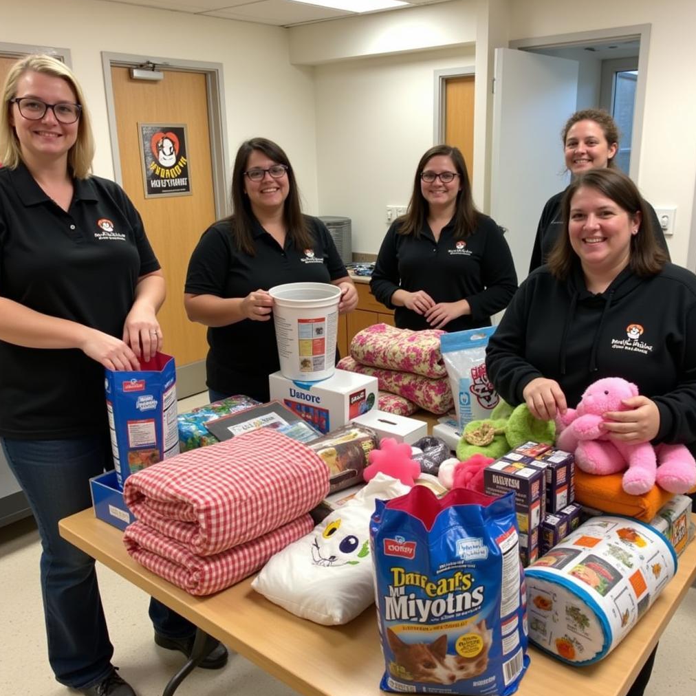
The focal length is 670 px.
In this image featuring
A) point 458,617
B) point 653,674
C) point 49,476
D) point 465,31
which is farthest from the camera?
point 465,31

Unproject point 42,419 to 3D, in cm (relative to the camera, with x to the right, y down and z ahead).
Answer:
(-74, 17, 161)

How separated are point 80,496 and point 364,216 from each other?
365 centimetres

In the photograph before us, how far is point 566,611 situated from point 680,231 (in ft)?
9.45

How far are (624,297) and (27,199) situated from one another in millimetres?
1341

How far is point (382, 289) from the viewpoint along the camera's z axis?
2.52 meters

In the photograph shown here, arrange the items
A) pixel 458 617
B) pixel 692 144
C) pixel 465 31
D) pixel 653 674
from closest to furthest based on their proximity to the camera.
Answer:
pixel 458 617, pixel 653 674, pixel 692 144, pixel 465 31

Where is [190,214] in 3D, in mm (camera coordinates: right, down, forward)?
(-1053, -897, 4465)

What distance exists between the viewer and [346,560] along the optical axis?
3.81 ft

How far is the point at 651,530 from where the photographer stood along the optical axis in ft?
3.78

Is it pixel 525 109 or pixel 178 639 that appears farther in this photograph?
pixel 525 109

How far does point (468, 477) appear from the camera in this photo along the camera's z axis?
4.20 ft

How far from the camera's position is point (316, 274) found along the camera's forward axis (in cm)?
210

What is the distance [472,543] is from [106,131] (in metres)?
3.65

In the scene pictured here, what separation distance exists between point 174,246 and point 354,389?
3.01 meters

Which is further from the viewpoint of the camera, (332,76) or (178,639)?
(332,76)

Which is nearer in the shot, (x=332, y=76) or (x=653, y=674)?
(x=653, y=674)

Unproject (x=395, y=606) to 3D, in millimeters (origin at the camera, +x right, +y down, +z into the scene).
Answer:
(65, 354, 911)

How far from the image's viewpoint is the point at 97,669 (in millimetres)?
1876

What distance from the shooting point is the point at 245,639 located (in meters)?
1.11

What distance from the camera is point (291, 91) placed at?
4.84m

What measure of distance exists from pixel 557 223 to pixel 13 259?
5.85ft

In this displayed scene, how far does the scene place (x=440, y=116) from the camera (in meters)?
4.37
